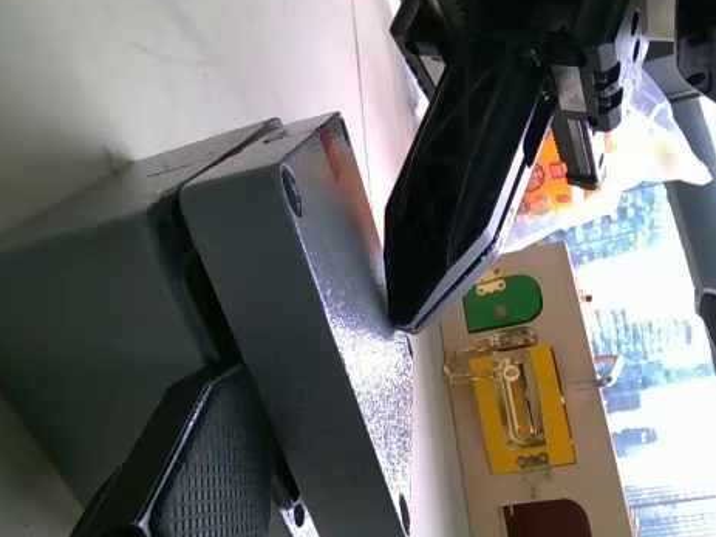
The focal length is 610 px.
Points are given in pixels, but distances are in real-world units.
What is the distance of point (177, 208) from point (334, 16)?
348mm

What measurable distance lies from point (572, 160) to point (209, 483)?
0.160 meters

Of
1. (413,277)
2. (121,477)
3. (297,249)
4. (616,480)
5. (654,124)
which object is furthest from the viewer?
(654,124)

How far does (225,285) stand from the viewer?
8.6cm

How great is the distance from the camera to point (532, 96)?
0.142 meters

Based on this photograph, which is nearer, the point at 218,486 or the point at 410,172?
the point at 218,486

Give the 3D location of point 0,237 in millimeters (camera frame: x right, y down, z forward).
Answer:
(-60, -5, 105)

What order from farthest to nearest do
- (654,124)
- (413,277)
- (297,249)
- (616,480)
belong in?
(654,124) → (616,480) → (413,277) → (297,249)

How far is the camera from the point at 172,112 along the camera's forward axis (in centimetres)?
17.7

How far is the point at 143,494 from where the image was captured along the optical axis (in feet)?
0.201

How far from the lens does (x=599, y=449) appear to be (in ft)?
1.409

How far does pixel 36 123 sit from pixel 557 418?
1.342 ft

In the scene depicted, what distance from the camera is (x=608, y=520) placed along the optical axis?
16.35 inches

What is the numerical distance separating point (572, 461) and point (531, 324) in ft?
0.357

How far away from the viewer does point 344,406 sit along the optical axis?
3.52 inches

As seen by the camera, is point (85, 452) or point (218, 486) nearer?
point (218, 486)

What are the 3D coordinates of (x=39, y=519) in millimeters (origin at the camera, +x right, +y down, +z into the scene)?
(-54, 42, 102)

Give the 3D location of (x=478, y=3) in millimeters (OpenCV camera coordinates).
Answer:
(29, -63, 146)

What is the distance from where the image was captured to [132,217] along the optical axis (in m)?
0.088

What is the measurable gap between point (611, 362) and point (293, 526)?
424 millimetres

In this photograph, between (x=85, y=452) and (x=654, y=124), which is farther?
(x=654, y=124)

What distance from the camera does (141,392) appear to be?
0.097m
